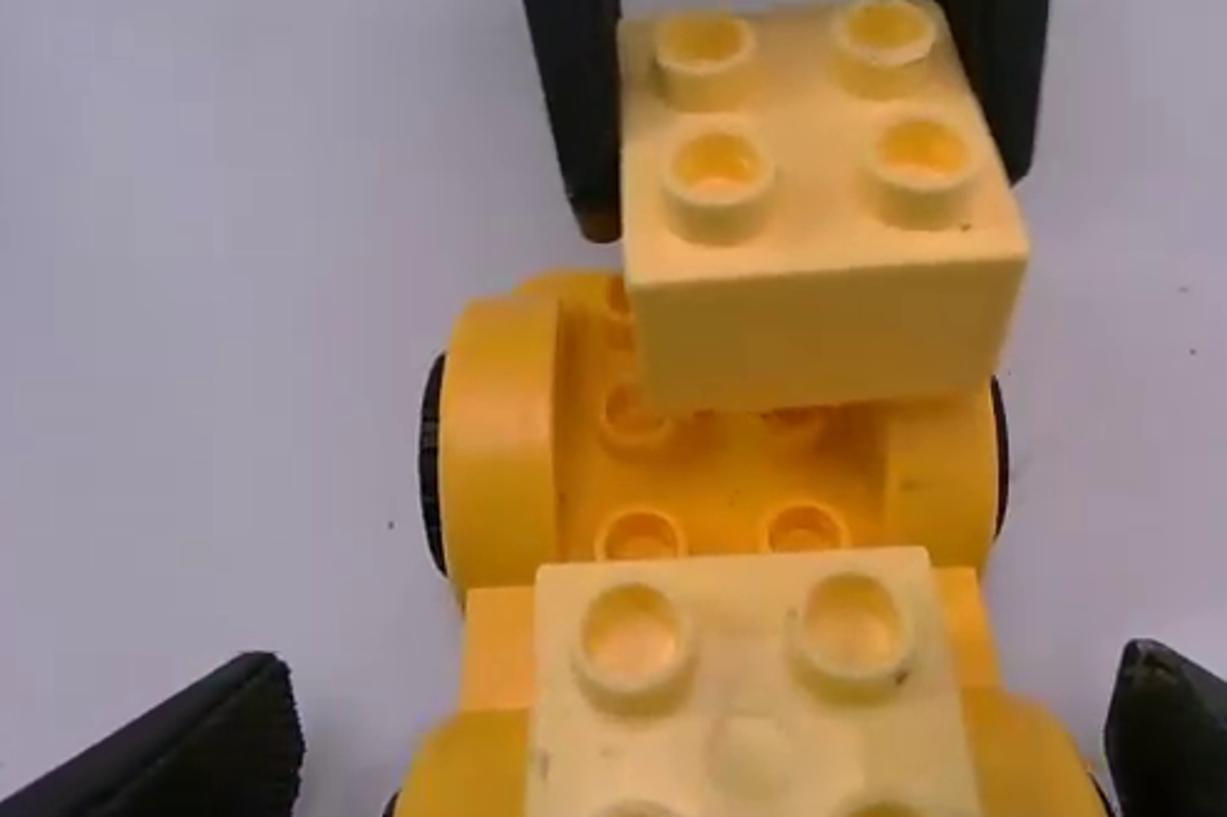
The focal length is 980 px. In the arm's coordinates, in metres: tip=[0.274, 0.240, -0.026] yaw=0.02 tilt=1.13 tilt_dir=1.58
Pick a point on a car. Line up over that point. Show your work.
Car: at (502, 460)
Where the gripper would land: (700, 703)
Offset right in the picture ≈ -0.020 m
Offset up in the picture ≈ 0.019 m
Picture right, in the arm's axes = (cos(yaw), sin(yaw)) = (cos(0.02), sin(0.02)) = (1.000, 0.020)
Picture up, in the arm's axes = (-sin(yaw), cos(yaw)) = (-0.020, 1.000)
Move = offset right · picture right + offset up · picture up = -0.020 · (1.000, 0.020) + 0.019 · (-0.020, 1.000) = (-0.020, 0.019) m
Goal = tip + move = (0.274, 0.240) + (-0.020, 0.019) = (0.254, 0.259) m
Distance to move = √((-0.020)² + 0.019²) = 0.028 m
Lined up already (within 0.02 m)? 0.028 ≥ 0.02, so no
